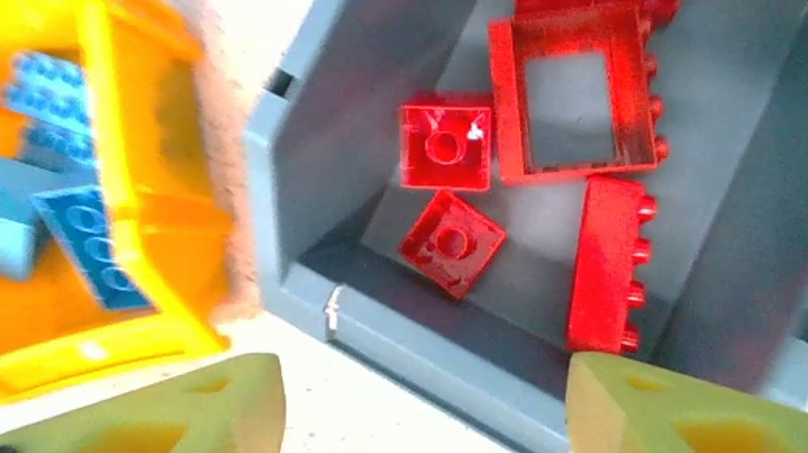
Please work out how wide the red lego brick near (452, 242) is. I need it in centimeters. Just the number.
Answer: 3.2
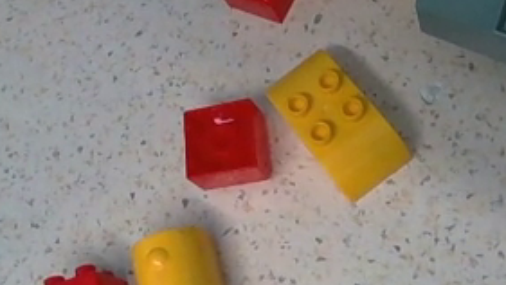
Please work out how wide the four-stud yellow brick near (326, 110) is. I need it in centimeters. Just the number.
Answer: 3.1
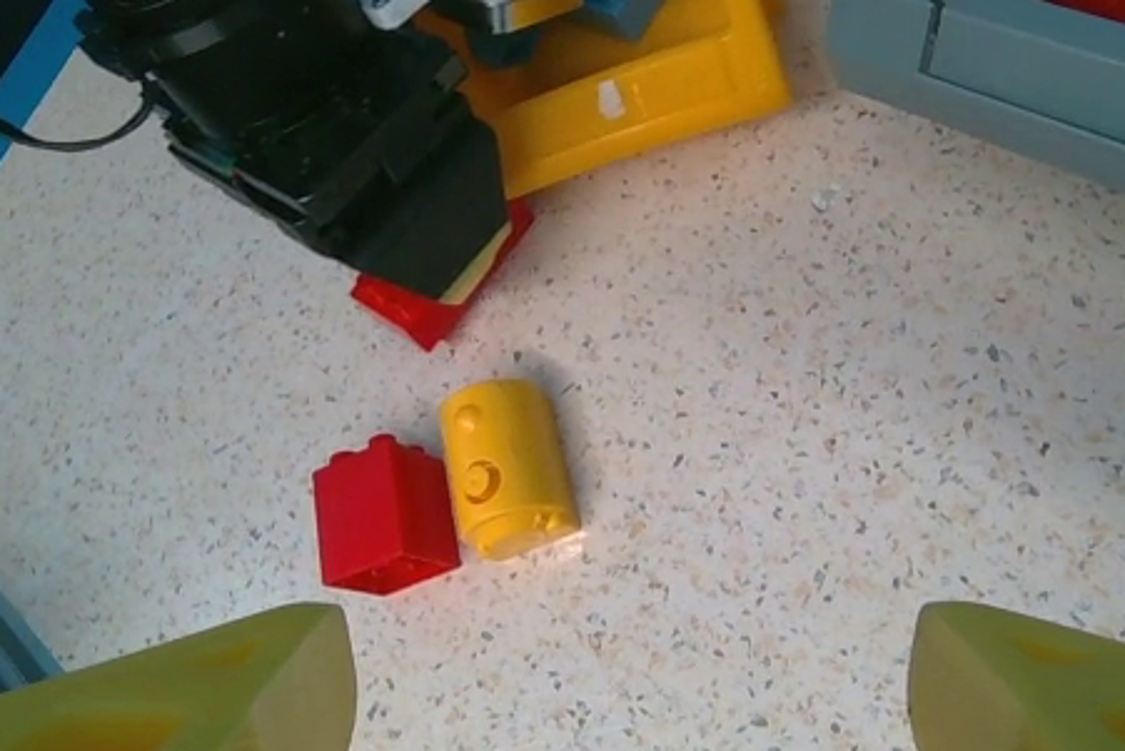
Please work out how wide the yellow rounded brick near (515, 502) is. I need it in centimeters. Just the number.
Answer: 3.5
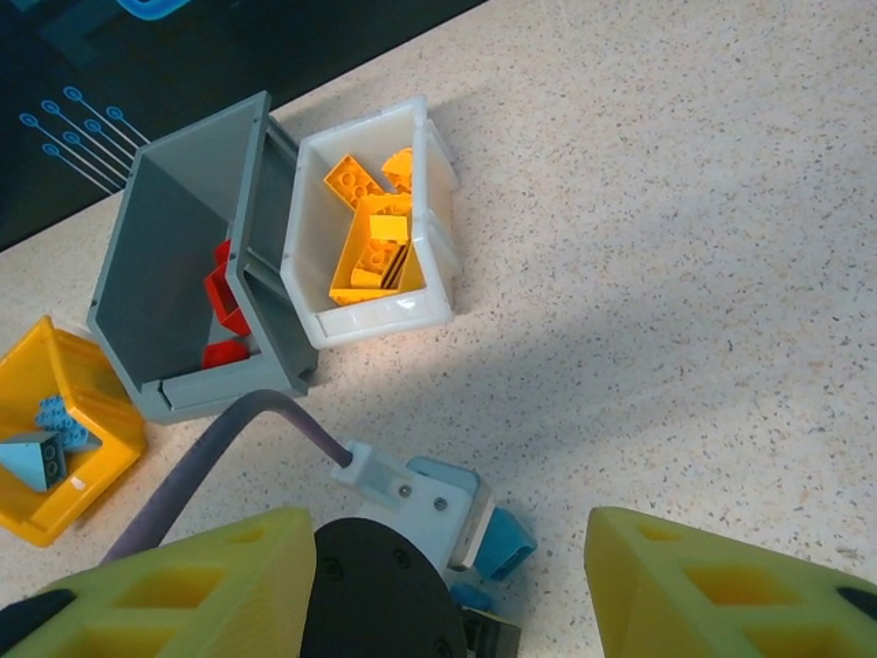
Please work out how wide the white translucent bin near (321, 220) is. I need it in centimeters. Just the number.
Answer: 13.8
